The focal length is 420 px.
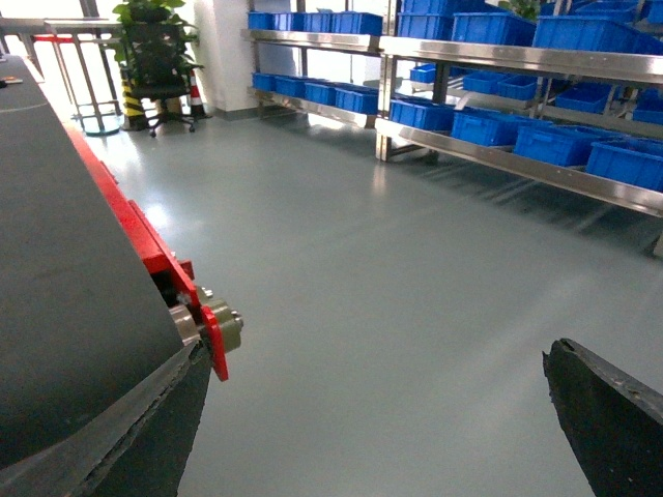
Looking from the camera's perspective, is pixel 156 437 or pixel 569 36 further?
pixel 569 36

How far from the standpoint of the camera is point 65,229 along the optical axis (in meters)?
0.623

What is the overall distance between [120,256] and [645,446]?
591mm

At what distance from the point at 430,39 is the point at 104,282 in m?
2.675

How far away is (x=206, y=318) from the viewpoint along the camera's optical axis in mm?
450

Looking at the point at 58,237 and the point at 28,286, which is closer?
the point at 28,286

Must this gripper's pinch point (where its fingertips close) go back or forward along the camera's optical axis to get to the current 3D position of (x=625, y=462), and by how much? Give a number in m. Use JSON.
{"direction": "back", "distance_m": 0.022}

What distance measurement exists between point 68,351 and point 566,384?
443 mm

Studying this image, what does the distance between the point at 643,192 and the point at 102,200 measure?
2202 millimetres

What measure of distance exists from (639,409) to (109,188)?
85.2 centimetres

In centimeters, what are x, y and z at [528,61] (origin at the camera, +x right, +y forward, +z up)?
(98.9, 216.3, 102.5)

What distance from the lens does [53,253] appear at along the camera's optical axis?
0.558 m

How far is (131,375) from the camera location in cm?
40.8

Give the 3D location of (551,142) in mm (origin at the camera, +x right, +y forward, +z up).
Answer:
(1139, 2226, 619)

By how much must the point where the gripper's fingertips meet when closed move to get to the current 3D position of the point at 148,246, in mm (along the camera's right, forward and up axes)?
(-274, 476, 37)

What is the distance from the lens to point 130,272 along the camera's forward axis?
51.9cm

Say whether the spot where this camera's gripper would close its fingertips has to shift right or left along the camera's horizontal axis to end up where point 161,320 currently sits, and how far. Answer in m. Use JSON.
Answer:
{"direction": "left", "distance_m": 0.202}

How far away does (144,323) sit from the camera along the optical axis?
0.443 metres

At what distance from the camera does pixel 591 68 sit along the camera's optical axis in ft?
6.343

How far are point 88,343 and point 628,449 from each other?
0.454 metres

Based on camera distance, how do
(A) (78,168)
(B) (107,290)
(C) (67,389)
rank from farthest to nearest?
(A) (78,168)
(B) (107,290)
(C) (67,389)

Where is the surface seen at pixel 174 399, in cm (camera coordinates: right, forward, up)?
(-3.2, 8.0, -2.7)

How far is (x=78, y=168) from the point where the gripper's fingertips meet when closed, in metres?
0.958

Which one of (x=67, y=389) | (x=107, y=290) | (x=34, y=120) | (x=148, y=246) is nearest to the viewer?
(x=67, y=389)

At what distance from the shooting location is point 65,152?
37.14 inches

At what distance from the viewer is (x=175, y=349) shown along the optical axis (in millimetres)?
436
